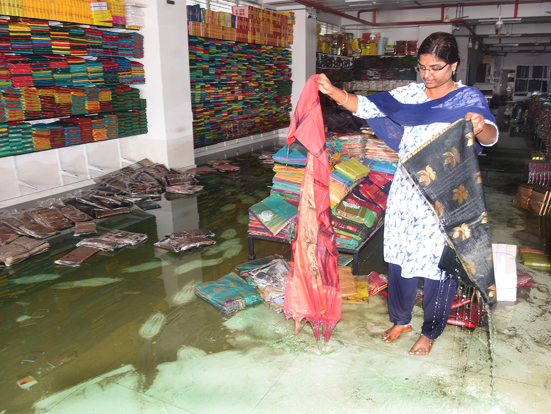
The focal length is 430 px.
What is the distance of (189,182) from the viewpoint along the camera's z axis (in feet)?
22.8

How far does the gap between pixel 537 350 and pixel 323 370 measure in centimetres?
138

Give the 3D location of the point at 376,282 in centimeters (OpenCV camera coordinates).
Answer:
(82, 61, 350)

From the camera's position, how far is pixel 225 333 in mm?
2910

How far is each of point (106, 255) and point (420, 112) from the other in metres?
3.26

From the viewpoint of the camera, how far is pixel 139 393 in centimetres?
235

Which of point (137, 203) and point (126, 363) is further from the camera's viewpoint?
point (137, 203)

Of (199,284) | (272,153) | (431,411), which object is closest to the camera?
(431,411)

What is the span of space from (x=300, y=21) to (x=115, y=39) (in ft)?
21.3

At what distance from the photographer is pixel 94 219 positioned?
533cm

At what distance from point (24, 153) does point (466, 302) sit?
5.52 meters

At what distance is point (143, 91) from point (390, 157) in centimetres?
459

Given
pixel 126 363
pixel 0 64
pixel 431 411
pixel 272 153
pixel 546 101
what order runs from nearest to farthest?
pixel 431 411 < pixel 126 363 < pixel 0 64 < pixel 272 153 < pixel 546 101

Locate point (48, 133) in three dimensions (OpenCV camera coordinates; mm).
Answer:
(-3093, -1000, 5891)

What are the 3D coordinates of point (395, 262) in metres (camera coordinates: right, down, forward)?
(0.72, 0.34, 2.60)

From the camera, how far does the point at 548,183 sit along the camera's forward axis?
257 inches

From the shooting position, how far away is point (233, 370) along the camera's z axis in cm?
253

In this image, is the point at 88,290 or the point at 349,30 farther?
the point at 349,30

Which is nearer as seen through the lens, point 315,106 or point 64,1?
point 315,106

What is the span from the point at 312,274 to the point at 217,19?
7.74 meters

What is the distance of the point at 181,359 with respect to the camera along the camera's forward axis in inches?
104

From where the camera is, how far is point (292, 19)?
11.7 meters

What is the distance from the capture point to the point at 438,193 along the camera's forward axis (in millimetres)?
2299
